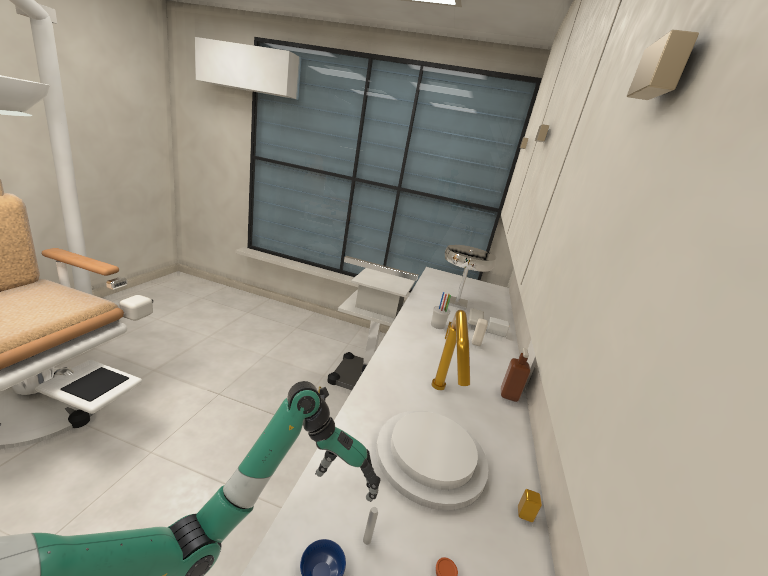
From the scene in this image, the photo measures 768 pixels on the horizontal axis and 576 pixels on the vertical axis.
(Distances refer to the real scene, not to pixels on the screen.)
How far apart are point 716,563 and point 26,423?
3078 mm

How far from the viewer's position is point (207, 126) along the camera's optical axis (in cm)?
386.0

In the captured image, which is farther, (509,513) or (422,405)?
(422,405)

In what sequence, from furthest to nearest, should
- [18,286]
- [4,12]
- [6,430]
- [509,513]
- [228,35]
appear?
[228,35] → [4,12] → [18,286] → [6,430] → [509,513]

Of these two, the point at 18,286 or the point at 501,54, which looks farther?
the point at 501,54

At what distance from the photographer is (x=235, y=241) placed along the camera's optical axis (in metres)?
4.245

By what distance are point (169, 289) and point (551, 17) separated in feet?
14.299

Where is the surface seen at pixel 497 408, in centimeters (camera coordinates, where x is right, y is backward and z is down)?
(53.7, -166.7, 57.0)

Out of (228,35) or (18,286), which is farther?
(228,35)

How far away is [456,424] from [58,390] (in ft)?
7.249

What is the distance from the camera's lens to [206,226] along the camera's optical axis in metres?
4.288

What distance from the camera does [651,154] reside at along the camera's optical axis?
469 millimetres

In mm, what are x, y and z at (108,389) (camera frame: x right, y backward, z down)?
(-1605, -2051, 591)

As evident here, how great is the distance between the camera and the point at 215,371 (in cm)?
293.2

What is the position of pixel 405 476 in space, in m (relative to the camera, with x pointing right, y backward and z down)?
(0.073, -1.197, 0.641)

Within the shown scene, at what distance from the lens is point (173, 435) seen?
229.7cm

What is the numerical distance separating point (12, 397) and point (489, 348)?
117.17 inches

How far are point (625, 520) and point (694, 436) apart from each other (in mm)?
112

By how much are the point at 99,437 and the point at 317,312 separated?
231.2 centimetres

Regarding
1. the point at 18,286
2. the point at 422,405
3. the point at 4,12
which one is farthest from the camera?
the point at 4,12

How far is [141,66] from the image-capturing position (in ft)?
11.425

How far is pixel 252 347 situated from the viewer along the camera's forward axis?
10.925 feet

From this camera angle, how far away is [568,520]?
3.366ft
